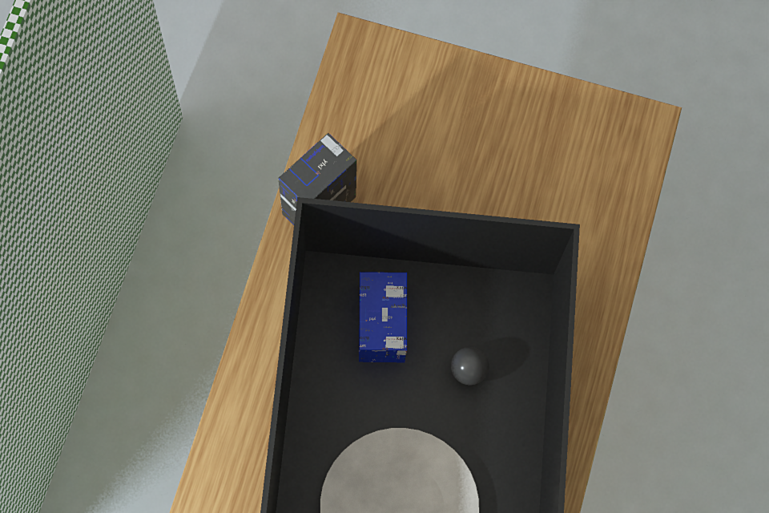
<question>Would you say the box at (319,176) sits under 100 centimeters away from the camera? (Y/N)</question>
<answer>N.</answer>
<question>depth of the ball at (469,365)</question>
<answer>About 223 centimeters.</answer>
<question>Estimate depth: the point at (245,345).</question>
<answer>About 229 centimeters.</answer>
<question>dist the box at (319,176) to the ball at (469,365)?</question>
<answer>About 36 centimeters.</answer>
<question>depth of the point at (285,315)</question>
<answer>About 208 centimeters.</answer>
